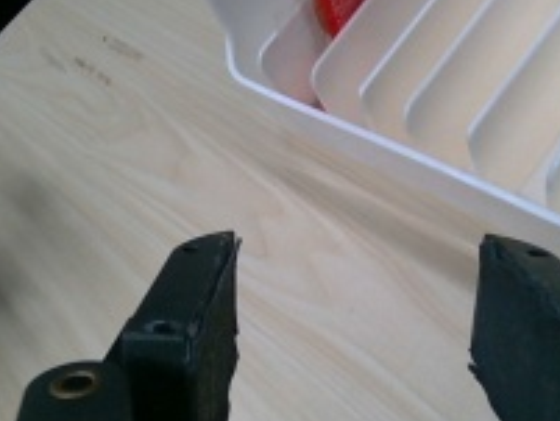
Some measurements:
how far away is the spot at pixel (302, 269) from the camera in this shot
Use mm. About 273 mm
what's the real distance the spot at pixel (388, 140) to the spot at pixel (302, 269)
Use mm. About 79 mm
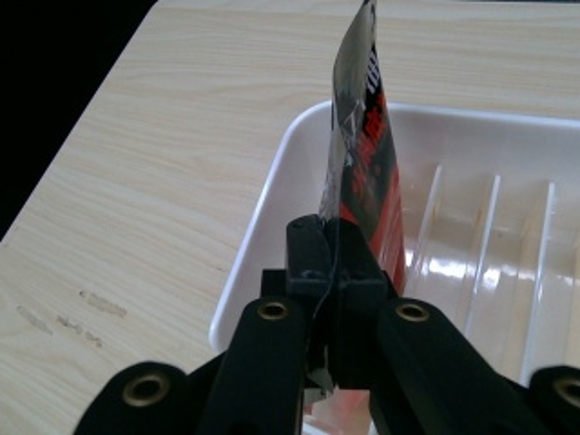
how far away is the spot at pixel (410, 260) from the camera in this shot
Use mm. About 234 mm
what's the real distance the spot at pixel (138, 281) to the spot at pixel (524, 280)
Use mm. About 251 mm
